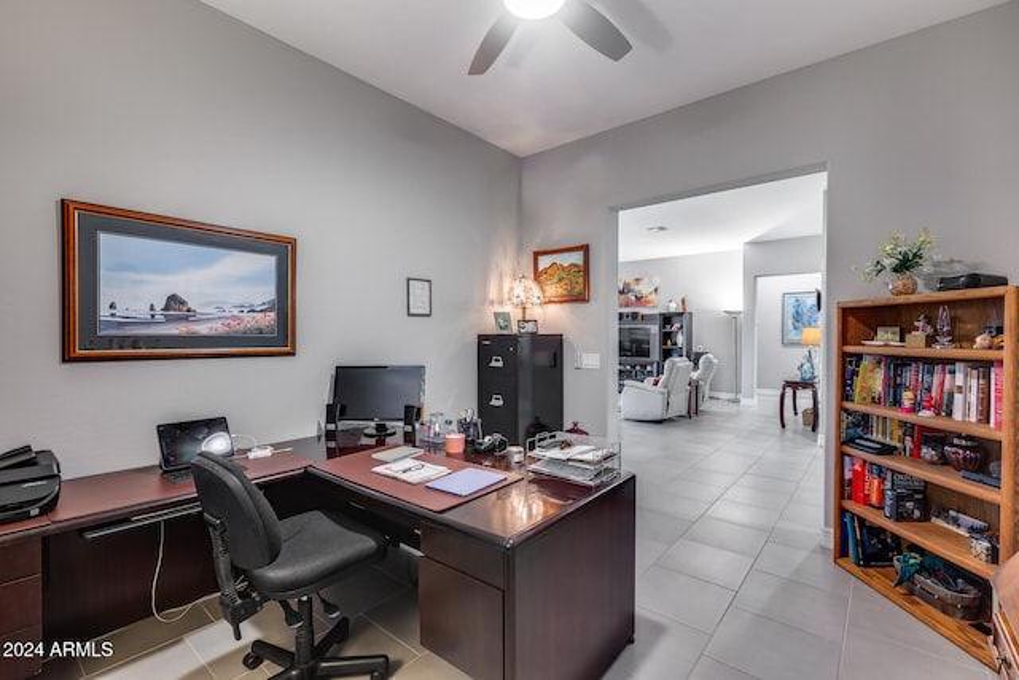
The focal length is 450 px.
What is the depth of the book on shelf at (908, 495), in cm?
242.8
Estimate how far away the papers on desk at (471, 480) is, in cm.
182.0
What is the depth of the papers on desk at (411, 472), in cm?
196.7
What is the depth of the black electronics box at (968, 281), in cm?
217.2
